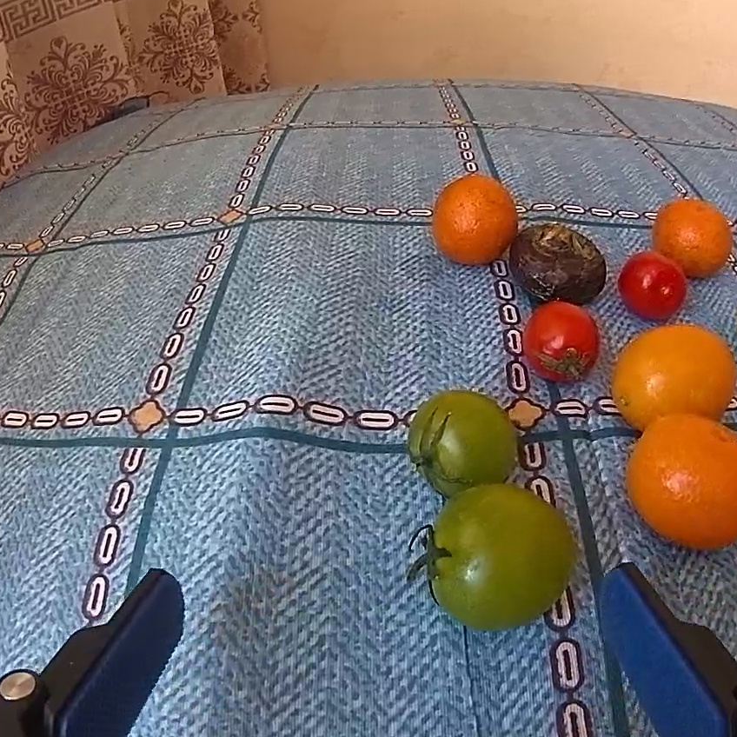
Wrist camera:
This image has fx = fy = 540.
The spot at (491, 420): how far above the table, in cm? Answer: Around 2.0 cm.
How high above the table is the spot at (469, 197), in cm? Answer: Around 2.9 cm.
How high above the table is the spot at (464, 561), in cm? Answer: Around 2.3 cm.
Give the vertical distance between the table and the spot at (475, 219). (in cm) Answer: Around 2.3 cm.
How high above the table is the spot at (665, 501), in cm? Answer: Around 1.8 cm.
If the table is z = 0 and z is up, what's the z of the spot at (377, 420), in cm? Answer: Around 0.0 cm.
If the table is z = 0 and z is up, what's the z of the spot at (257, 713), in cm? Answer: Around 0.0 cm.
